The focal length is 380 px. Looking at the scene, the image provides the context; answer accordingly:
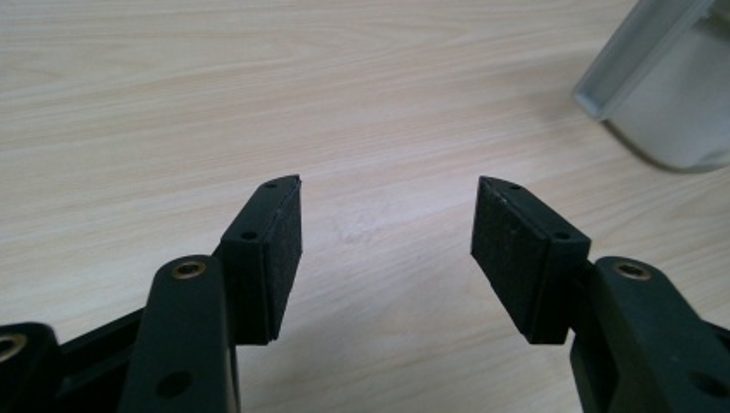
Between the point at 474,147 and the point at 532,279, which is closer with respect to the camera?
the point at 532,279

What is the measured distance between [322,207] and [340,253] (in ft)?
0.07

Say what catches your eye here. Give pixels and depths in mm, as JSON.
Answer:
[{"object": "container", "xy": [672, 95], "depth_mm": 175}]

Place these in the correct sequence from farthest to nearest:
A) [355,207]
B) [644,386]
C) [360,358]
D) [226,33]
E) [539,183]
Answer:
[226,33], [539,183], [355,207], [360,358], [644,386]

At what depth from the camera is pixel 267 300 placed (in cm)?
7.8

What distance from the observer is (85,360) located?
0.06 meters

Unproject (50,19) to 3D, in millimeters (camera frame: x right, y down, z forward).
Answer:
(-174, -103, 205)

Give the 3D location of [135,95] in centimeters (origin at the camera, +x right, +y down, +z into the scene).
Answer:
(-11.1, -5.4, 17.9)

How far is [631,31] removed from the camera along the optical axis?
15.4 cm

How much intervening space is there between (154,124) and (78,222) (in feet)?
0.18

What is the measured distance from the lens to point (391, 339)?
125 millimetres

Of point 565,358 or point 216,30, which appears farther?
point 216,30

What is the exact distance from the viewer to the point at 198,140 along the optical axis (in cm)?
16.7

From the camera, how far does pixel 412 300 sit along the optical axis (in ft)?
0.44

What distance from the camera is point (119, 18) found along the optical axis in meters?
0.22

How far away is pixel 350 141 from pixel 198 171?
0.224 feet

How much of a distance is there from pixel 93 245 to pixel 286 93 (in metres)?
0.11

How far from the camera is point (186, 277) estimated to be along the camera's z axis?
68 mm
